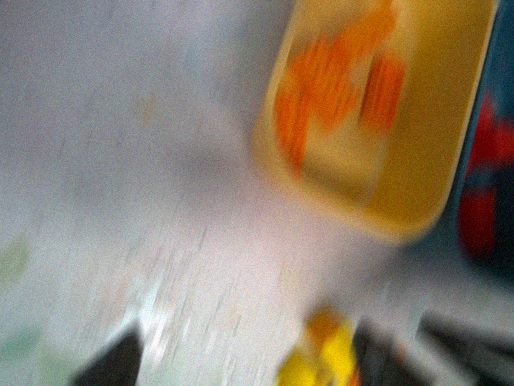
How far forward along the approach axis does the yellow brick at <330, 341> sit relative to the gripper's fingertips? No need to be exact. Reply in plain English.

The yellow brick at <330, 341>: 57 millimetres.

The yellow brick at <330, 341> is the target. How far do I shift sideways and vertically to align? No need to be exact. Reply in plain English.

Approximately 73 millimetres to the right and 91 millimetres down.

